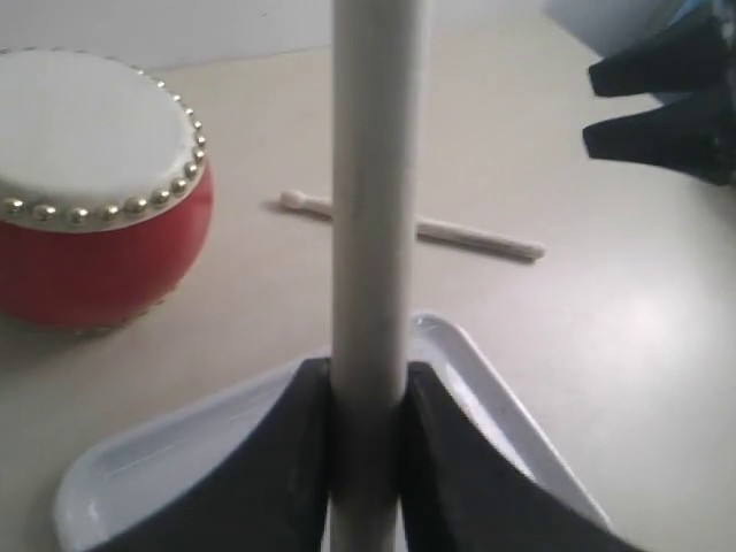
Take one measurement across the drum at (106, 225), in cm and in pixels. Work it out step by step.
Physical span ≈ 14.3 cm
Opposite edges: (106, 59), (106, 327)
Span in the image = 327 − 59 = 268 px
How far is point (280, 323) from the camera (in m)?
0.36
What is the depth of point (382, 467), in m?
0.10
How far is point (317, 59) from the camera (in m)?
0.59
